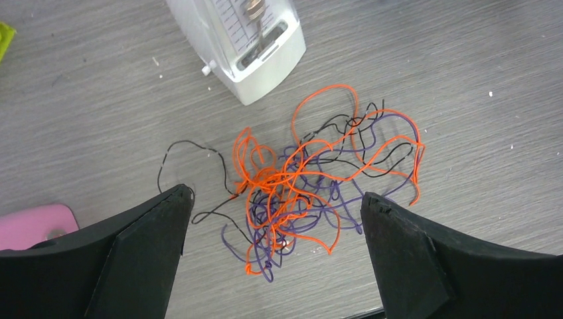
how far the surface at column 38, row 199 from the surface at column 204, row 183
7.5in

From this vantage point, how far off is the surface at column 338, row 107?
12.3in

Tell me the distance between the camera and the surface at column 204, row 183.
12.5in

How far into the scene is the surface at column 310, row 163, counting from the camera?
12.3in

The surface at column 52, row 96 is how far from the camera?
12.5in

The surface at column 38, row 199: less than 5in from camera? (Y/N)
N

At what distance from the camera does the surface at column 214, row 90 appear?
12.4in

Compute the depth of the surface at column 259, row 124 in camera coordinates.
12.4in

